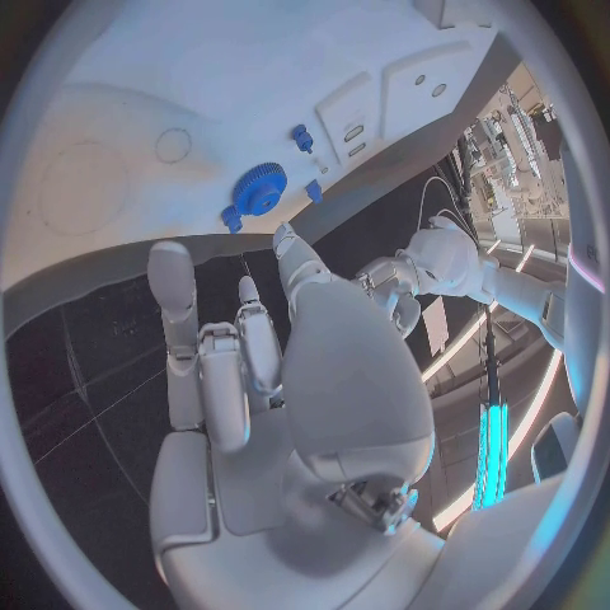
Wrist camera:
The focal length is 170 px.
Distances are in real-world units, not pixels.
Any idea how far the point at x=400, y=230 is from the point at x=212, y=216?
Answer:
69.3 cm
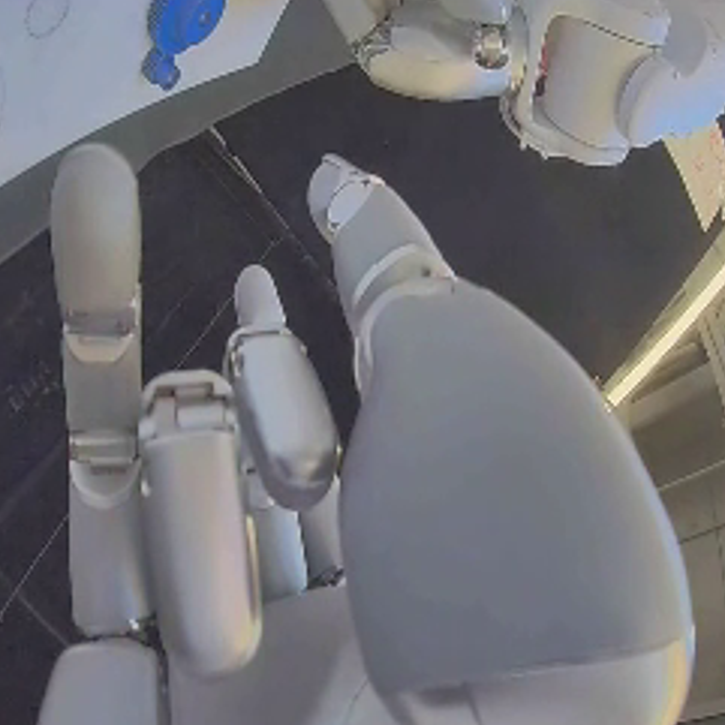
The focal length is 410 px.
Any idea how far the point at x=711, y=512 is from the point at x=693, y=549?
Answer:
23.8 cm
